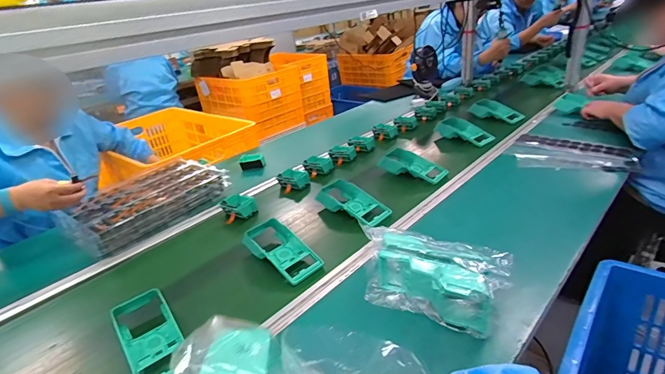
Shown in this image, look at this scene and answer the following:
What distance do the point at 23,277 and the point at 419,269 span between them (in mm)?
1045

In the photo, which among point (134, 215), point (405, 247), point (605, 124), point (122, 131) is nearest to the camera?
point (405, 247)

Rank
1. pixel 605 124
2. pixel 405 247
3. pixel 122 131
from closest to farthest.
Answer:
pixel 405 247, pixel 605 124, pixel 122 131

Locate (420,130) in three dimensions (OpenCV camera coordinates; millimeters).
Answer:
(360, -233, 1539)

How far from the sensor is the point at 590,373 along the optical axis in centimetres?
75.5

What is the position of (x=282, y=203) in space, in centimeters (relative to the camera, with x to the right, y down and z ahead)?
(-13.6, 4.6, 102.3)

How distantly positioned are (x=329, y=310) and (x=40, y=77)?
3.776ft

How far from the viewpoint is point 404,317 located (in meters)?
0.61

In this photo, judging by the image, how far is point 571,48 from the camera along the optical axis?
5.254ft

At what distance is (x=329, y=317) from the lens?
61.7 cm

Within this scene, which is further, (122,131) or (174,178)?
(122,131)

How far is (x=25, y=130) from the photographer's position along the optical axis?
1.10m

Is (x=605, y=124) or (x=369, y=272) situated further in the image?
(x=605, y=124)

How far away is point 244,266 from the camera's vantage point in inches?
30.08

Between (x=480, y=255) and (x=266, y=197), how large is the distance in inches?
24.37

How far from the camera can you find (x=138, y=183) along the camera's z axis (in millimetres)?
1088

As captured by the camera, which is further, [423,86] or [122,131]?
[423,86]

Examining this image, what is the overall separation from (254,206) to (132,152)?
738 millimetres

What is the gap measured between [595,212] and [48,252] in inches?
61.85

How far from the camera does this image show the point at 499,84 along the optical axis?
193.0 centimetres

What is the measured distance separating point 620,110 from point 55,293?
1653 mm

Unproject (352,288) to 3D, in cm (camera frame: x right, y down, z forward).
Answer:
(3.4, 17.8, 65.8)

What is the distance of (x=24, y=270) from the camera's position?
3.268 feet
